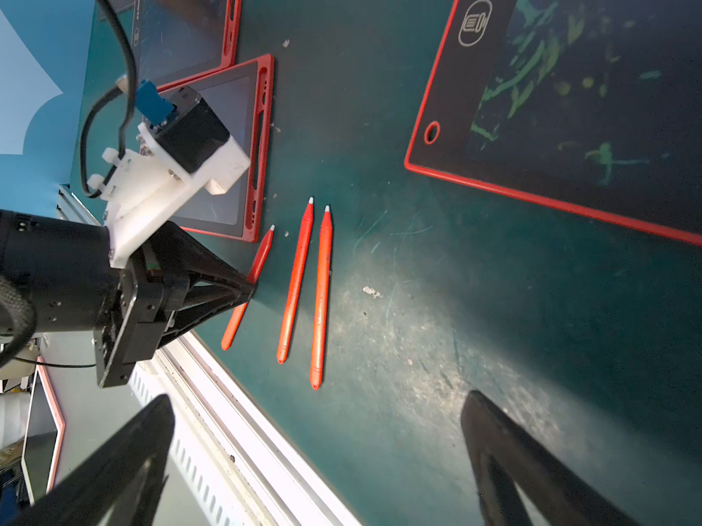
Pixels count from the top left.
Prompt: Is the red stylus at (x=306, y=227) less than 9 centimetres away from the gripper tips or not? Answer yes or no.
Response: no

